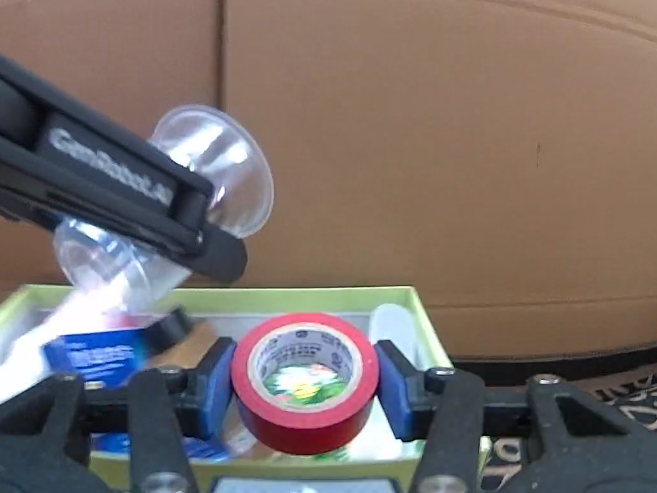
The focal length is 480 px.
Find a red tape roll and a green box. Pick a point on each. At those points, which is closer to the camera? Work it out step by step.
Red tape roll: pixel (295, 412), depth ≈ 11.2 cm
Green box: pixel (231, 311), depth ≈ 31.3 cm
Comparison: 11.2 < 31.3
Answer: red tape roll
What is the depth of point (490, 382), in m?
0.345
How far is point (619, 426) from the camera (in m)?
0.065
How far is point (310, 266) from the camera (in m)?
0.321
